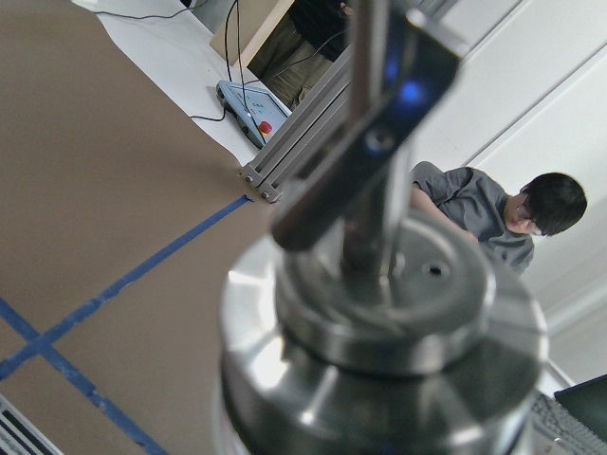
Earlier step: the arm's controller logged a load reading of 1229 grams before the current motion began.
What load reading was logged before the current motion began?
1229 grams
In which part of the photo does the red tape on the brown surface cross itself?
The tape is blue, not red; it crosses at the lower left.
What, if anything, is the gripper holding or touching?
It cannot be determined whether anything is held, although a shiny metal cylinder with a rod fills the foreground.
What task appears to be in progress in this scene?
Unclear; possibly robot setup or testing.
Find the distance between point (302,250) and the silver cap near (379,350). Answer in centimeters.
2.9 centimeters.
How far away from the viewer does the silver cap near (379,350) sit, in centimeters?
9.7 centimeters.
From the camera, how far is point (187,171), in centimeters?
56.1 centimeters.
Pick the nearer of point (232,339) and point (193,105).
Point (232,339).
